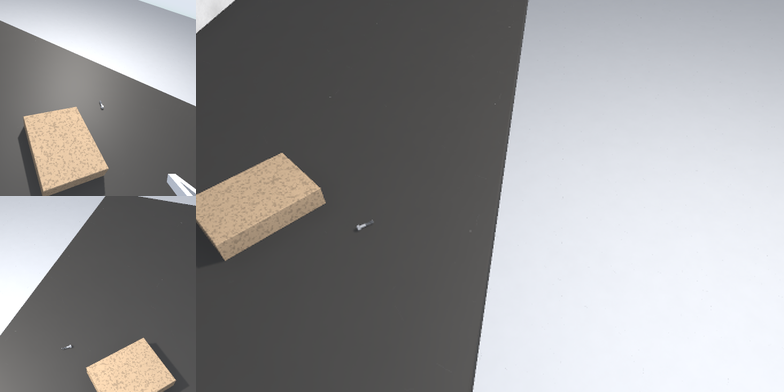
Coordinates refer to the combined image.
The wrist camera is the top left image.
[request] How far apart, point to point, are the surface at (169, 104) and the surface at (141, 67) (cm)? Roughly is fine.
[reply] 169 centimeters
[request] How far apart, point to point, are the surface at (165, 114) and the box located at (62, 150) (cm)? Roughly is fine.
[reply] 30 centimeters
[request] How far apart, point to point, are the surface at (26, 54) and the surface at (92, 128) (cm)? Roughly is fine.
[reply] 31 centimeters
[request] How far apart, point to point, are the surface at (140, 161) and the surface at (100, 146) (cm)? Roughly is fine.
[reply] 8 centimeters
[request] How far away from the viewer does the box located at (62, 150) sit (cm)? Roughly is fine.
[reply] 29 centimeters
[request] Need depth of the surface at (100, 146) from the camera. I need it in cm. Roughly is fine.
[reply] 35 centimeters
